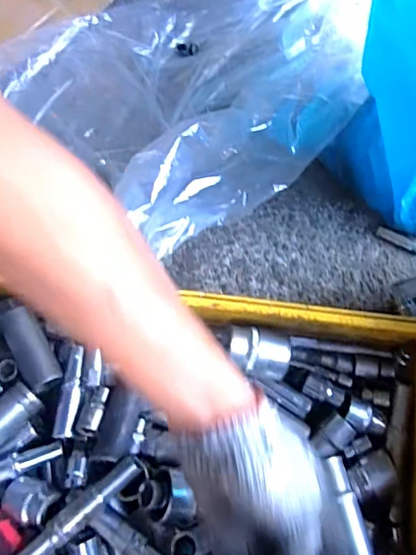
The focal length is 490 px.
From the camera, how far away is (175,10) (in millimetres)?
653

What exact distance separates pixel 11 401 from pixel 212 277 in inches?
8.47

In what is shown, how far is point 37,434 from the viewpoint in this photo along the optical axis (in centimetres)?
48.8

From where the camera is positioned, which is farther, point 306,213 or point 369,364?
point 306,213

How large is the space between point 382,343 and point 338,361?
0.046 m

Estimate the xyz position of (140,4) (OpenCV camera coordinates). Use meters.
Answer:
(-0.093, -0.386, 0.660)

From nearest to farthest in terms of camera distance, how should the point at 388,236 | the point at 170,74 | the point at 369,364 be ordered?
1. the point at 369,364
2. the point at 388,236
3. the point at 170,74

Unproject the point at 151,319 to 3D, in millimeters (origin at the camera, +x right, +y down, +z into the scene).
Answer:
(-30, 22, 292)

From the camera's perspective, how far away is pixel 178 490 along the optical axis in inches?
17.38

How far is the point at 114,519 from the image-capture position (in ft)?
1.446

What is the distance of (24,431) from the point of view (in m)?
0.487

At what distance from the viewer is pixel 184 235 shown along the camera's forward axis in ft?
1.590

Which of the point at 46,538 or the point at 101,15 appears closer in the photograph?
the point at 46,538

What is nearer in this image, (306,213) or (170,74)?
(306,213)

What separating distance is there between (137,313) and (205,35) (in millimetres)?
497

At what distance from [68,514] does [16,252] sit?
0.257 meters

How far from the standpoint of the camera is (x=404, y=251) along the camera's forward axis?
1.693 ft

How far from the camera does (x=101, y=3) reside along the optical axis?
0.663 metres

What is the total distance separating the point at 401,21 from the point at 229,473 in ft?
1.183

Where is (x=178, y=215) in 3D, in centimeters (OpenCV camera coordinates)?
(-2.7, -6.5, 48.8)

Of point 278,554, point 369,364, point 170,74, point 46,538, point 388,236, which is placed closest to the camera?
point 278,554

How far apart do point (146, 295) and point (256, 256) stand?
0.272 meters

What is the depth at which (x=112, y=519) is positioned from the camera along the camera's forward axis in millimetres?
440
